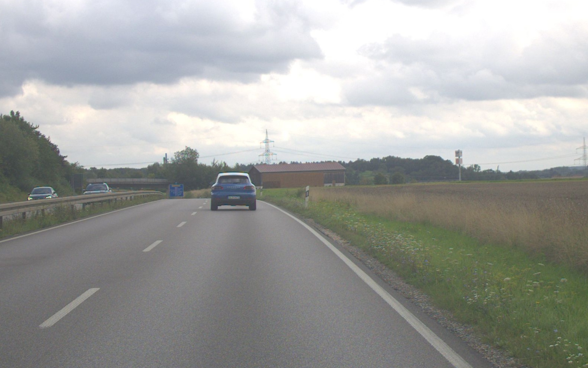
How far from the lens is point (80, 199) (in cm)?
4787

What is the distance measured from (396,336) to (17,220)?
2527 cm

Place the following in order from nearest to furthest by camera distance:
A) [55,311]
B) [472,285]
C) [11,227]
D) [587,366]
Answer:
[587,366] < [55,311] < [472,285] < [11,227]

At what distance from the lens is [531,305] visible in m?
12.8

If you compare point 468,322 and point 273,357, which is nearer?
point 273,357

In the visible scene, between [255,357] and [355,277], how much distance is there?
8.03m

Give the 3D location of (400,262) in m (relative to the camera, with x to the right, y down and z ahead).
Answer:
(1.73, 1.26, 20.81)

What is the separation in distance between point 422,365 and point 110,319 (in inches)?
167

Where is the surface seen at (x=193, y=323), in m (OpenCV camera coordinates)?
(-0.99, 1.37, 12.67)

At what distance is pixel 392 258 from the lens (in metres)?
22.1

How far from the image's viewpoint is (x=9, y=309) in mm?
14134

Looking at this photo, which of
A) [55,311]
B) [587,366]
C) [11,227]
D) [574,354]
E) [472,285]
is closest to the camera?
[587,366]

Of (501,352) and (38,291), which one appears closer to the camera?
(501,352)

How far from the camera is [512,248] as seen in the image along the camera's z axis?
25.3 meters

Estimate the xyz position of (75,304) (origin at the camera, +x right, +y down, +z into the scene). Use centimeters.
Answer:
(-249, 137, 1463)

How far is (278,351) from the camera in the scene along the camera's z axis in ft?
35.3

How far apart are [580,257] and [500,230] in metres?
7.46

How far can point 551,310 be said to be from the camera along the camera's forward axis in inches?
492

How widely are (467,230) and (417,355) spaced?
75.3ft

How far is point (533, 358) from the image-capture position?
410 inches

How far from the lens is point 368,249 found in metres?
25.3

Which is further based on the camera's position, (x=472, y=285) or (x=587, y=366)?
(x=472, y=285)

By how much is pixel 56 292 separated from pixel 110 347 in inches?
205
